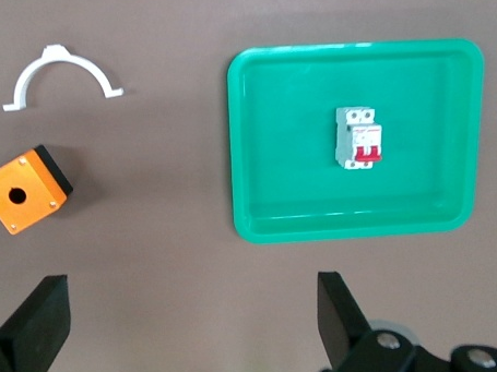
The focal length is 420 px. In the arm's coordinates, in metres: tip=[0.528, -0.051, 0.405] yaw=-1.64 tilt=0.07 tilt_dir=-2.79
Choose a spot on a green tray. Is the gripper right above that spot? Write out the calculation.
Green tray: pixel (295, 195)
Where the gripper would land: (201, 118)
Offset right in the picture ≈ 0.128 m
Offset up in the picture ≈ -0.110 m
Picture right, in the arm's axes = (cos(yaw), sin(yaw)) = (cos(-1.64), sin(-1.64)) = (-0.069, -0.998)
Picture up, in the arm's axes = (-sin(yaw), cos(yaw)) = (0.998, -0.069)
Move = offset right * picture right + offset up * picture up = 0.128 * (-0.069, -0.998) + (-0.110) * (0.998, -0.069) = (-0.119, -0.120) m
Goal = tip + move = (0.528, -0.051) + (-0.119, -0.120) = (0.409, -0.171) m
Length of the move = sqrt((-0.119)^2 + (-0.120)^2) = 0.169 m
Lined up (within 0.02 m)? 0.169 >= 0.02, so no
